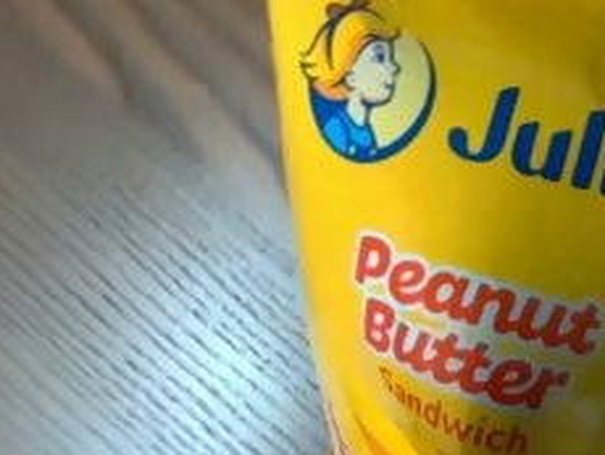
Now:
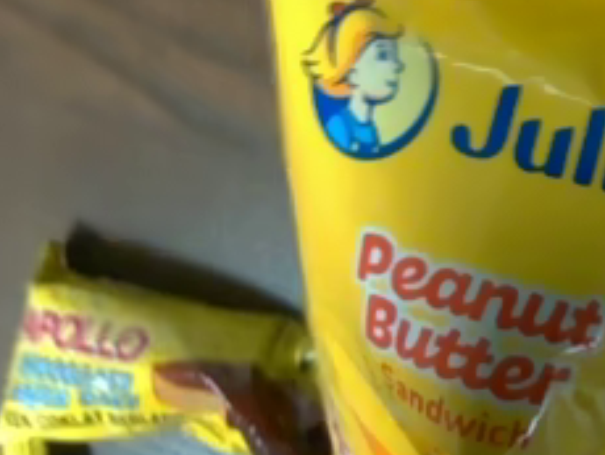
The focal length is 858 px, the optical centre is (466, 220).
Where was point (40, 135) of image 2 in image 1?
hidden
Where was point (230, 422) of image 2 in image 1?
out of view
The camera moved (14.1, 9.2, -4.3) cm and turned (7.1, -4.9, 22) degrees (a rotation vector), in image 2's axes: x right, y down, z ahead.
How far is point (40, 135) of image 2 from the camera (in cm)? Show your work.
In image 1: hidden, so can't triangulate
Depth ≈ 24.1 cm
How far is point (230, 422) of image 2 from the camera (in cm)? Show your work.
In image 1: out of view, so can't triangulate
Depth ≈ 21.6 cm
